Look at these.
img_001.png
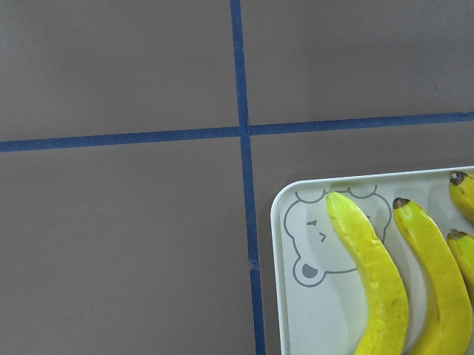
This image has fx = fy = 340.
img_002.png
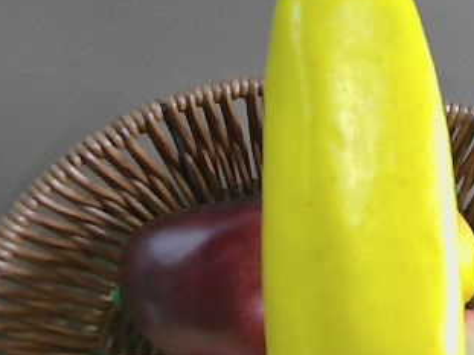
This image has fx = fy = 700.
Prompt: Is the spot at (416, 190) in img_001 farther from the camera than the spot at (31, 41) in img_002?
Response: Yep

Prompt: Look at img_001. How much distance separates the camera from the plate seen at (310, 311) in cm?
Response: 35.3 cm

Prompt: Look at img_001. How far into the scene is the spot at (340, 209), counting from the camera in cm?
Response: 32.6 cm

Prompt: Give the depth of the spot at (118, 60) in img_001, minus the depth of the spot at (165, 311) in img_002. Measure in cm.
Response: 10.6 cm

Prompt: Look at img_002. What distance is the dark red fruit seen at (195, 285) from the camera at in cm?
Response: 22.0 cm

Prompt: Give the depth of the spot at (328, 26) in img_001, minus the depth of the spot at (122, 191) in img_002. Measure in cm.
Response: 9.4 cm

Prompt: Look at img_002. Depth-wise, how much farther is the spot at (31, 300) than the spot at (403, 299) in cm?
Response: 13.9 cm

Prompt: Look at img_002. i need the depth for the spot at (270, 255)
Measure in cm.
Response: 12.4 cm

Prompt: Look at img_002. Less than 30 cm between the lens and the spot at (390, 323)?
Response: Yep

